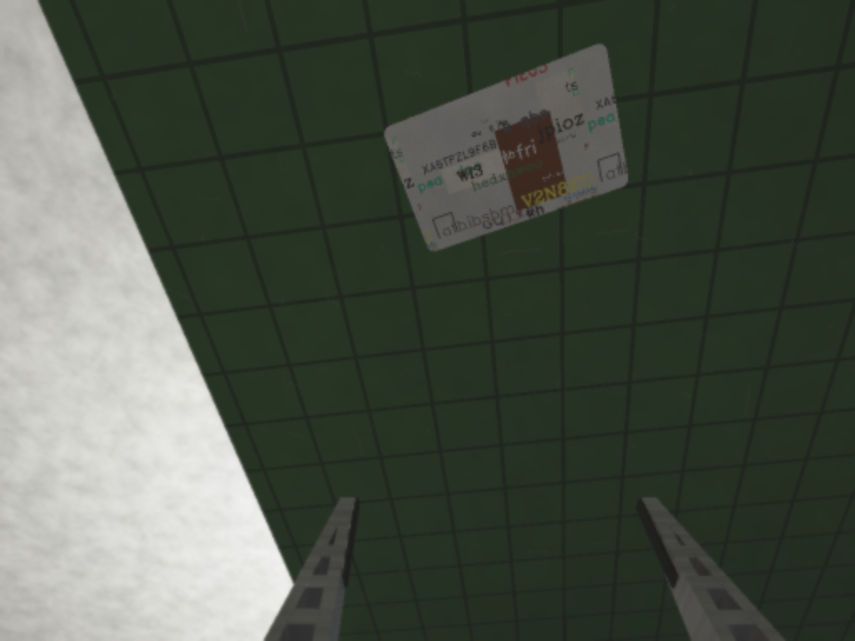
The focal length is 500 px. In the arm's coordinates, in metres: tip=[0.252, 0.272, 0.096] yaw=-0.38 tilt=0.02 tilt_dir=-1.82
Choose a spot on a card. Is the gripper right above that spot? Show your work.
Card: at (511, 149)
Where the gripper would land: (467, 303)
Error right in the picture: about 0.015 m
Error up in the picture: about 0.068 m
Picture right, in the arm's axes = (cos(yaw), sin(yaw)) = (cos(-0.38), sin(-0.38)) = (0.929, -0.371)
Picture up, in the arm's axes = (-sin(yaw), cos(yaw)) = (0.371, 0.929)
Move = error right * picture right + error up * picture up = 0.015 * (0.929, -0.371) + 0.068 * (0.371, 0.929) = (0.039, 0.058) m
New position = tip + move = (0.252, 0.272) + (0.039, 0.058) = (0.291, 0.330) m
Length of the move = sqrt(0.039^2 + 0.058^2) = 0.070 m
Lined up (within 0.02 m)? 0.070 >= 0.02, so no
